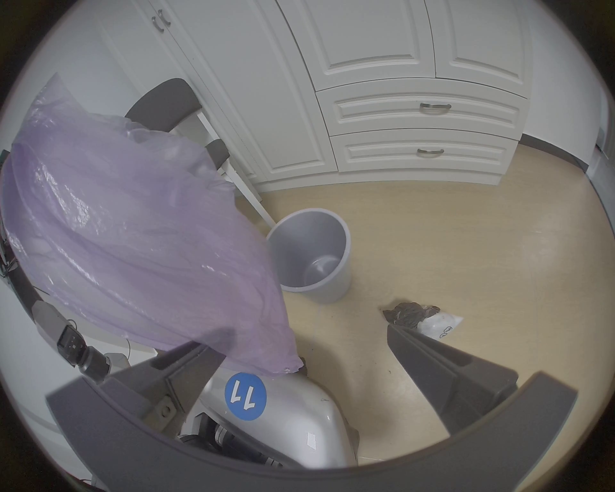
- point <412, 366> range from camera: 62 mm
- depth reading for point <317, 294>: 386 mm
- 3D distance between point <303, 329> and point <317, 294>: 213 mm
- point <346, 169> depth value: 712 mm
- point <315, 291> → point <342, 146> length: 584 mm
